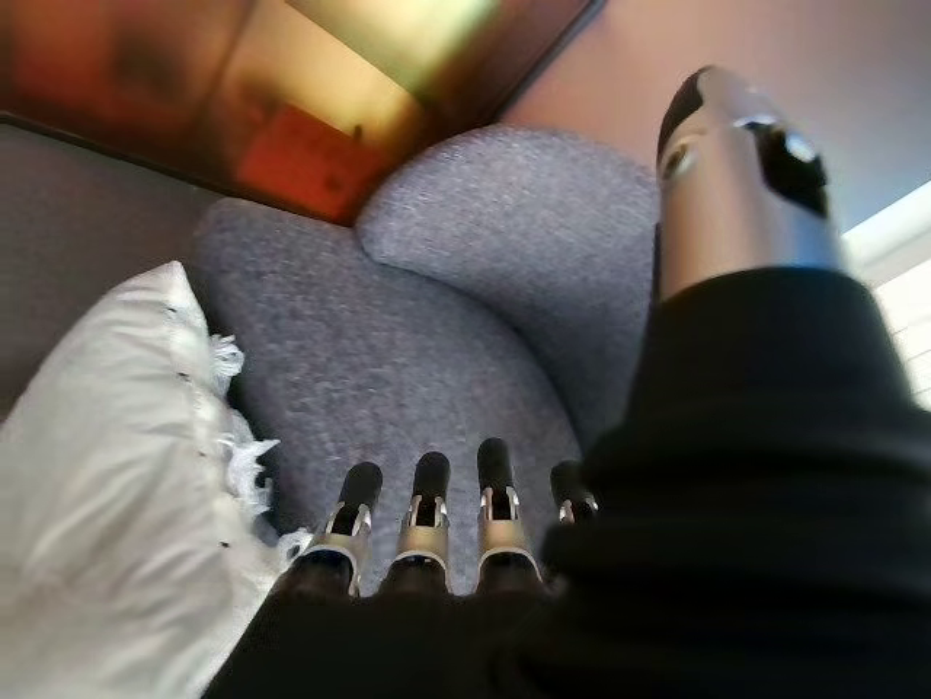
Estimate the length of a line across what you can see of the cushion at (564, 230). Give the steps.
Real size: about 33.1 cm
Endpoints: (494, 309), (627, 161)
Size in the image = sqrt((627 - 494)^2 + (309 - 161)^2) = 199 px
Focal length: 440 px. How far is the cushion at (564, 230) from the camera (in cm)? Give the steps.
Depth = focal length * real size / size in the image = 440 * 33.1 / 199 = 73.2 cm
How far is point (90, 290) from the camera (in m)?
0.74
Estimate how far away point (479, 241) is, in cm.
70.1
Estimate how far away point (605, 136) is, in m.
1.00
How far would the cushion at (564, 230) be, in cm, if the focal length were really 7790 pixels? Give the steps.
Depth = focal length * real size / size in the image = 7790 * 33.1 / 199 = 1295.7 cm
